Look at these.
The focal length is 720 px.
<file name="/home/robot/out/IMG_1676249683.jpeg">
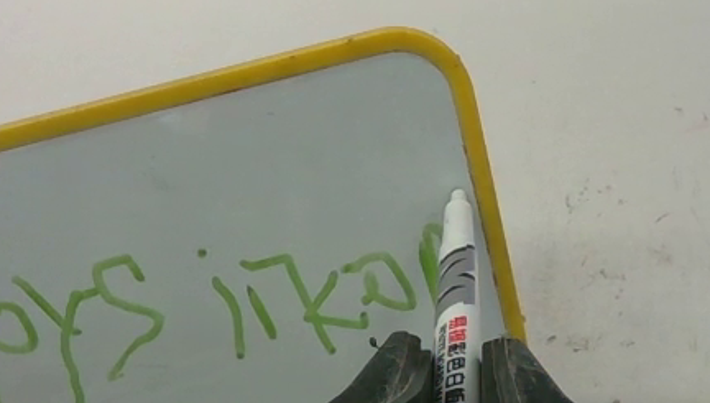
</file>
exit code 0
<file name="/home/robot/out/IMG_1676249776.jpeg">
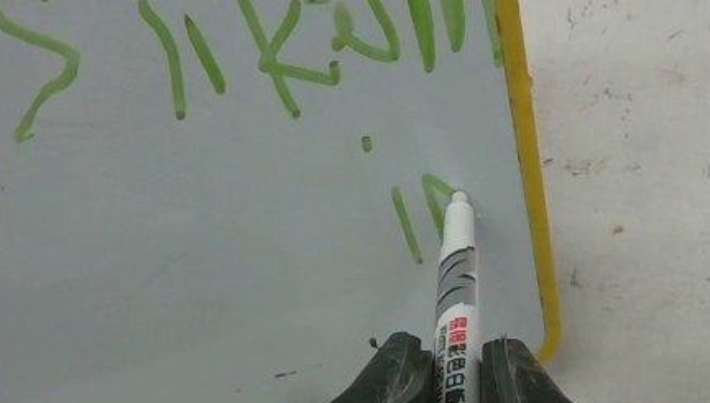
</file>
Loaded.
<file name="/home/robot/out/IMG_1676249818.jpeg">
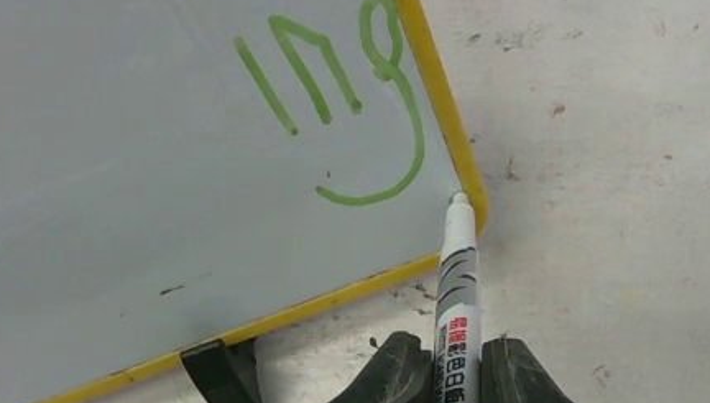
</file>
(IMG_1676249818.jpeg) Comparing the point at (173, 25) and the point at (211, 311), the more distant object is the point at (211, 311).
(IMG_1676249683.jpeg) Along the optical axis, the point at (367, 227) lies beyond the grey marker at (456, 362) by 8.2 cm.
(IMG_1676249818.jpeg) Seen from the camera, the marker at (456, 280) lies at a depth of 15.9 cm.
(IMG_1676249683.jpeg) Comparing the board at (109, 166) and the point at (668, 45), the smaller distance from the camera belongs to the board at (109, 166).
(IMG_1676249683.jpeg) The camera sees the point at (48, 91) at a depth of 58.3 cm.
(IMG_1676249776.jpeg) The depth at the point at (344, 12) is 17.7 cm.
